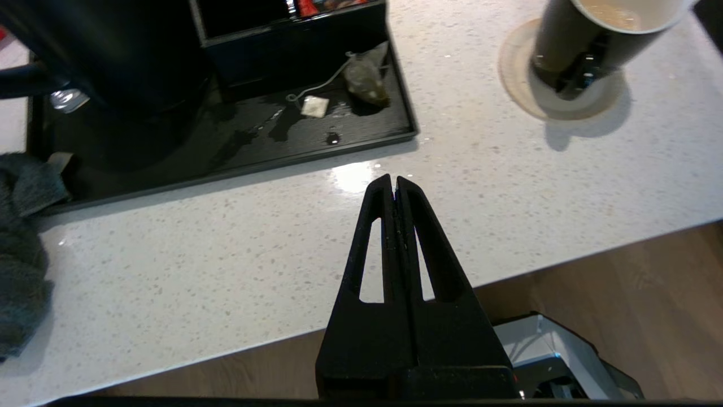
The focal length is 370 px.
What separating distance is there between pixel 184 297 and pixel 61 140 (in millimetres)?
200

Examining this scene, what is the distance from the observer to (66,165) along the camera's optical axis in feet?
1.121

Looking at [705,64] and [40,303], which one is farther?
[705,64]

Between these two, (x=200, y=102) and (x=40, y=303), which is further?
(x=200, y=102)

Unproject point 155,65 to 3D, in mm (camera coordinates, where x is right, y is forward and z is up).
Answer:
(-178, 310, 124)

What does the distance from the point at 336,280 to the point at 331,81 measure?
0.194 m

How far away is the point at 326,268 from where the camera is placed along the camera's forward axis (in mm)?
324

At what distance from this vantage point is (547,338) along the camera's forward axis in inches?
34.79

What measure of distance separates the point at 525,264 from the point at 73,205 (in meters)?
0.406

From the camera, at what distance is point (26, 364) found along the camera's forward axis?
308mm

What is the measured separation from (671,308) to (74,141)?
1504 millimetres

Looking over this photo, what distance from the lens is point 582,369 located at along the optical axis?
87.0 centimetres

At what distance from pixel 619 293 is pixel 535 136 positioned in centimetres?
105.9

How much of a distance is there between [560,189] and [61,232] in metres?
0.463

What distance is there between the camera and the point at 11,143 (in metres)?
0.352

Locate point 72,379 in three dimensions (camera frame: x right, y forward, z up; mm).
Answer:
(-246, 305, -143)

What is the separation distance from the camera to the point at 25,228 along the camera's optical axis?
31.0cm

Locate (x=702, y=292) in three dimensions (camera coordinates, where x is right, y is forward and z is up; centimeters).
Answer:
(105.8, 113.0, -25.7)

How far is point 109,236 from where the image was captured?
1.091 ft

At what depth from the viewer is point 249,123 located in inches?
13.86
